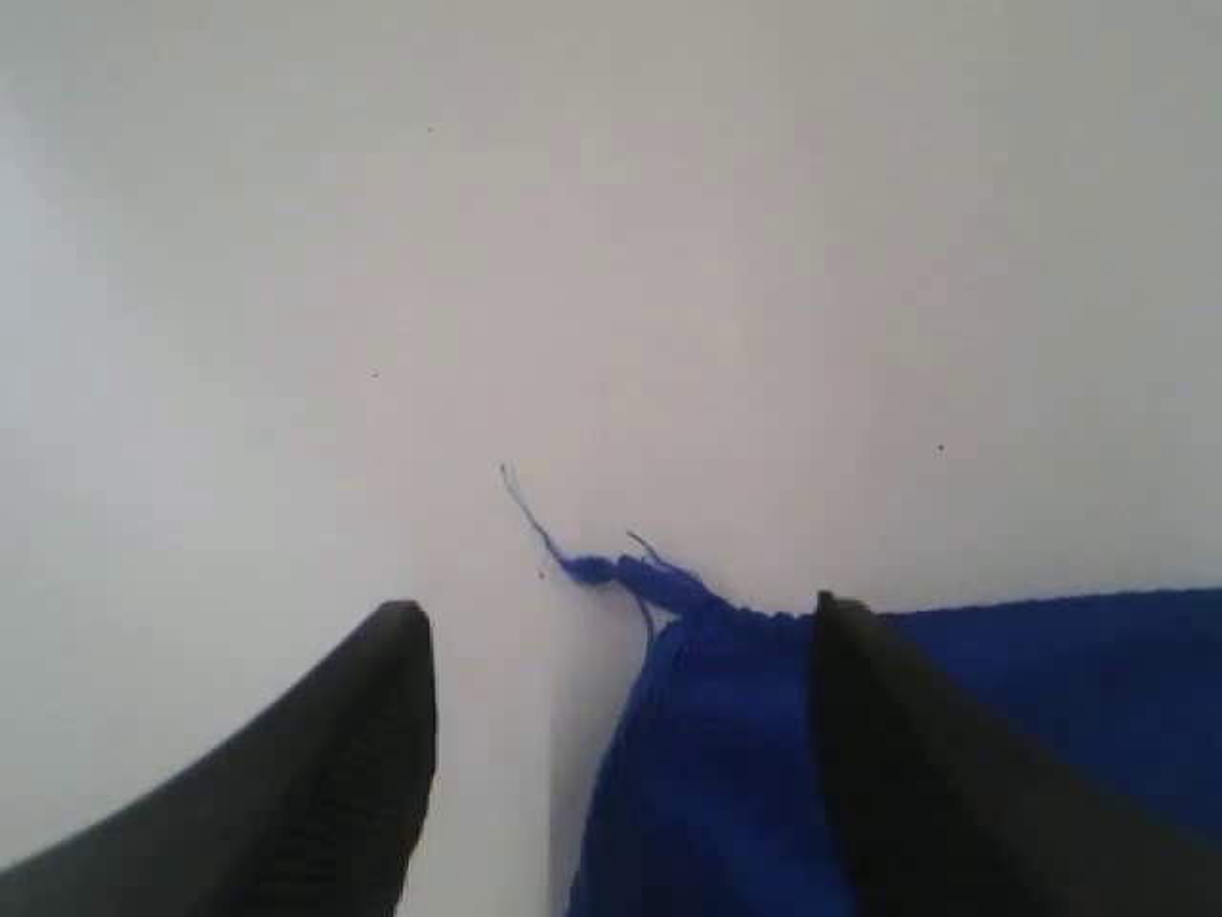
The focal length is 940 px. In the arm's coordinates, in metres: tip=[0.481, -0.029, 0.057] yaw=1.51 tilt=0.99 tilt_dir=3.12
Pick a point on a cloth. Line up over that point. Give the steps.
Cloth: pixel (1096, 684)
Going straight down, the gripper lands at: (637, 786)
Gap right in the image ≈ 0.081 m
Gap up in the image ≈ 0.016 m
Image right, in the arm's axes = (cos(yaw), sin(yaw)) = (cos(1.51), sin(1.51)) = (0.061, 0.998)
Image up, in the arm's axes = (-sin(yaw), cos(yaw)) = (-0.998, 0.061)
Move = gap right × image right + gap up × image up = 0.081 × (0.061, 0.998) + 0.016 × (-0.998, 0.061) = (-0.011, 0.082) m
New position = tip + move = (0.481, -0.029) + (-0.011, 0.082) = (0.470, 0.053) m
Length of the move = √((-0.011)² + 0.082²) = 0.083 m
Lined up already (within 0.02 m)? 0.083 ≥ 0.02, so no
